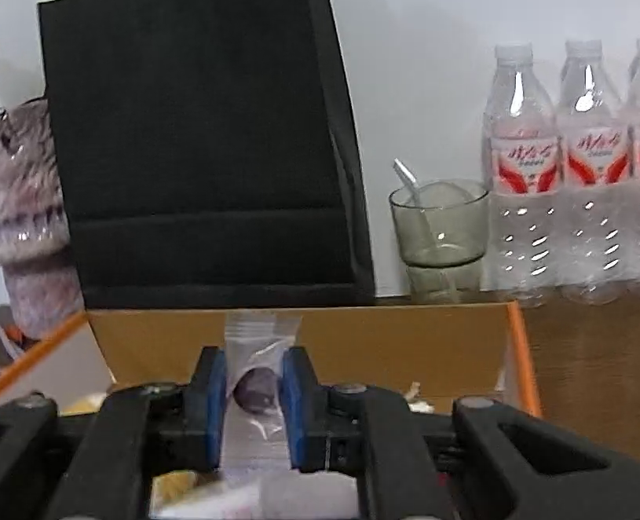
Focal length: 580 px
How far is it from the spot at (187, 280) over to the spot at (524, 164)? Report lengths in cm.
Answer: Roughly 29.8 cm.
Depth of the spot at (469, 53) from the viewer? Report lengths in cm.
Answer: Roughly 48.1 cm.
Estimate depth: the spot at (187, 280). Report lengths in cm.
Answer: Roughly 49.1 cm.
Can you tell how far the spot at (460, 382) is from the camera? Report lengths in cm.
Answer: Roughly 39.5 cm.
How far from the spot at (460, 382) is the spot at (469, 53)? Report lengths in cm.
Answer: Roughly 28.1 cm.
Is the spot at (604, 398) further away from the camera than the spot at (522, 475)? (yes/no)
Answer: Yes.
